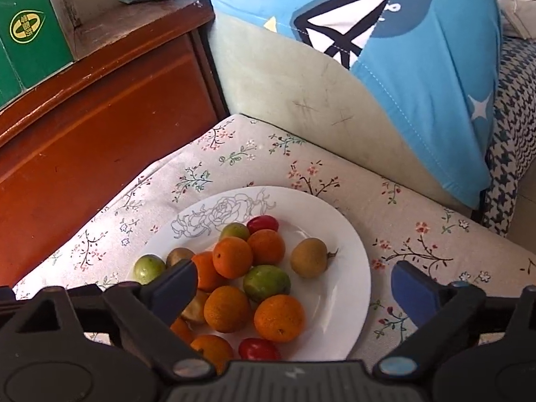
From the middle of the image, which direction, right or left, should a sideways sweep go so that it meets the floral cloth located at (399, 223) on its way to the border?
Right
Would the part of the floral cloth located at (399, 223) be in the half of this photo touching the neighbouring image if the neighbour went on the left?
No
